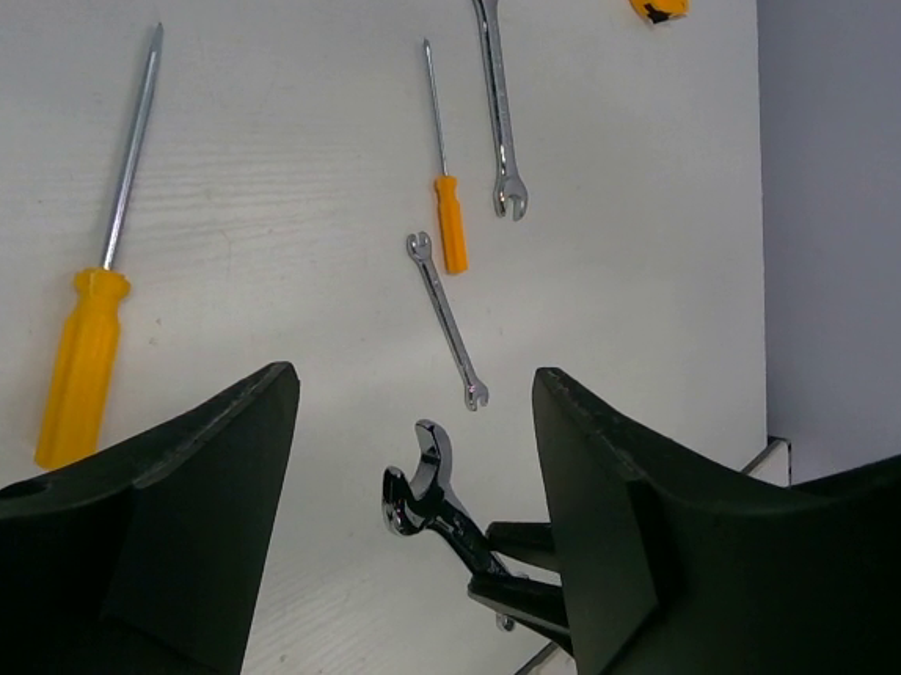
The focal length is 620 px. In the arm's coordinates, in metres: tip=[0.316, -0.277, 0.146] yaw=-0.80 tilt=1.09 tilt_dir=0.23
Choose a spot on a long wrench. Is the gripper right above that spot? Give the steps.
Long wrench: at (495, 79)
Going straight down, the gripper lands at: (198, 344)
Offset right in the image ≈ 0.161 m
Offset up in the image ≈ 0.140 m
Image right, in the arm's axes = (cos(yaw), sin(yaw)) = (cos(-0.80), sin(-0.80)) = (0.697, -0.717)
Image up, in the arm's axes = (-sin(yaw), cos(yaw)) = (0.717, 0.697)
Move = offset right × image right + offset up × image up = 0.161 × (0.697, -0.717) + 0.140 × (0.717, 0.697) = (0.213, -0.018) m
New position = tip + move = (0.316, -0.277) + (0.213, -0.018) = (0.529, -0.295) m
Length of the move = √(0.213² + (-0.018)²) = 0.214 m
Lined up (within 0.02 m)? 0.214 ≥ 0.02, so no
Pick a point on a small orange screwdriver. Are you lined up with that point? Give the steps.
Small orange screwdriver: at (448, 222)
Going straight down, the gripper lands at: (198, 344)
Offset right in the image ≈ 0.126 m
Offset up in the image ≈ 0.058 m
Image right, in the arm's axes = (cos(yaw), sin(yaw)) = (cos(-0.80), sin(-0.80)) = (0.697, -0.717)
Image up, in the arm's axes = (-sin(yaw), cos(yaw)) = (0.717, 0.697)
Move = offset right × image right + offset up × image up = 0.126 × (0.697, -0.717) + 0.058 × (0.717, 0.697) = (0.129, -0.050) m
New position = tip + move = (0.316, -0.277) + (0.129, -0.050) = (0.445, -0.327) m
Length of the move = √(0.129² + (-0.050)²) = 0.138 m
Lined up (within 0.02 m)? 0.138 ≥ 0.02, so no
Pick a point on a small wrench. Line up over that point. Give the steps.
Small wrench: at (448, 319)
Going straight down, the gripper lands at: (198, 344)
Offset right in the image ≈ 0.132 m
Offset up in the image ≈ 0.007 m
Image right, in the arm's axes = (cos(yaw), sin(yaw)) = (cos(-0.80), sin(-0.80)) = (0.697, -0.717)
Image up, in the arm's axes = (-sin(yaw), cos(yaw)) = (0.717, 0.697)
Move = offset right × image right + offset up × image up = 0.132 × (0.697, -0.717) + 0.007 × (0.717, 0.697) = (0.097, -0.090) m
New position = tip + move = (0.316, -0.277) + (0.097, -0.090) = (0.413, -0.367) m
Length of the move = √(0.097² + (-0.090)²) = 0.132 m
Lined up already (within 0.02 m)? 0.132 ≥ 0.02, so no
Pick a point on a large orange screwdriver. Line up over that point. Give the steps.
Large orange screwdriver: at (85, 369)
Going straight down, the gripper lands at: (198, 344)
Offset right in the image ≈ -0.044 m
Offset up in the image ≈ -0.005 m
Image right, in the arm's axes = (cos(yaw), sin(yaw)) = (cos(-0.80), sin(-0.80)) = (0.697, -0.717)
Image up, in the arm's axes = (-sin(yaw), cos(yaw)) = (0.717, 0.697)
Move = offset right × image right + offset up × image up = -0.044 × (0.697, -0.717) + (-0.005) × (0.717, 0.697) = (-0.034, 0.028) m
New position = tip + move = (0.316, -0.277) + (-0.034, 0.028) = (0.282, -0.249) m
Length of the move = √((-0.034)² + 0.028²) = 0.044 m
Lined up already (within 0.02 m)? 0.044 ≥ 0.02, so no
